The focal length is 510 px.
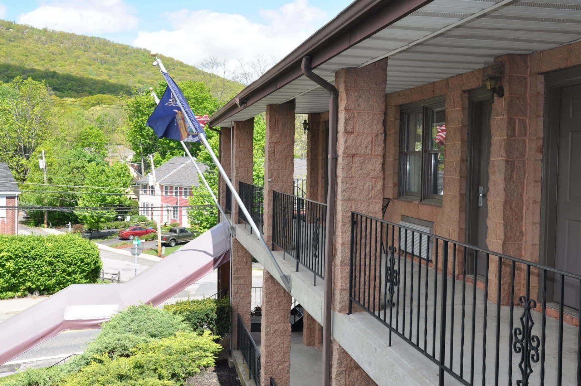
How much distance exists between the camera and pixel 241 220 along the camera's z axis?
11.8 metres

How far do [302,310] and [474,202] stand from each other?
9.36m

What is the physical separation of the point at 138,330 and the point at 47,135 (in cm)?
4843

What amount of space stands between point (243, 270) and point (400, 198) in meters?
4.89

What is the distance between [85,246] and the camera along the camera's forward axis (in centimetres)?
2488

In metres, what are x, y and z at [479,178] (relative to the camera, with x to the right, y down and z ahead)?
(2.64, -0.21, 7.29)

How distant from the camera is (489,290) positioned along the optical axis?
610cm

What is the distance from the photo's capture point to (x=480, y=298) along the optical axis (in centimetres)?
609

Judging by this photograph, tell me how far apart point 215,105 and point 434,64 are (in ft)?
177

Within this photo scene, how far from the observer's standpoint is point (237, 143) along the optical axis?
1194 centimetres

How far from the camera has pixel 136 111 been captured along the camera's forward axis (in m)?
57.9

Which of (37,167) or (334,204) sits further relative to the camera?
(37,167)

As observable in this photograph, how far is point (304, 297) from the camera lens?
6475 millimetres

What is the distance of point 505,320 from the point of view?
17.2 feet

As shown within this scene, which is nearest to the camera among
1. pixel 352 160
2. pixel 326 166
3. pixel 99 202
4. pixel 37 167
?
pixel 352 160

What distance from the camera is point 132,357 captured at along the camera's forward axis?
29.1 feet

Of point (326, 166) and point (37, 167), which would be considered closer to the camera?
point (326, 166)

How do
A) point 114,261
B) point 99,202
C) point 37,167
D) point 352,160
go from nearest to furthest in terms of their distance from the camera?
1. point 352,160
2. point 114,261
3. point 99,202
4. point 37,167

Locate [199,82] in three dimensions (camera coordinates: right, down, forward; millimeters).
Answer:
(-10598, -12937, 59157)

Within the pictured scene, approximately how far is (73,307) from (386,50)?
9725 mm

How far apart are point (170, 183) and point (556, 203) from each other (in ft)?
144

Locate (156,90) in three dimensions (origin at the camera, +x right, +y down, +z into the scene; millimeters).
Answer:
(-16151, -12280, 60680)

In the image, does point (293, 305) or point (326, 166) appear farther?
point (293, 305)
